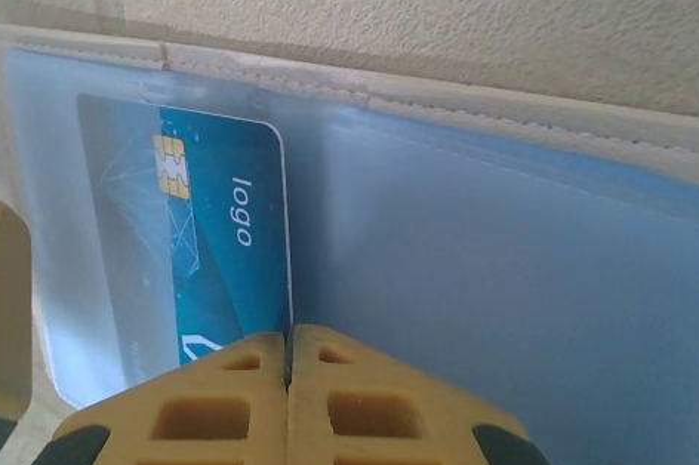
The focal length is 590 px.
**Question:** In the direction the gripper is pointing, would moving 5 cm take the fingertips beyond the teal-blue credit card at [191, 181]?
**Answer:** yep

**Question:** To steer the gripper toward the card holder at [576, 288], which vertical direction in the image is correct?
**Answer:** up

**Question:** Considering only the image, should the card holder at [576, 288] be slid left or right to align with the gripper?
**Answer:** left

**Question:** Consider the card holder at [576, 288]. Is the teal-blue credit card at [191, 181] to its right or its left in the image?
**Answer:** left

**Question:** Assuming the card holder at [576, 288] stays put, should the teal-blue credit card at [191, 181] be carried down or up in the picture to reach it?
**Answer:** down

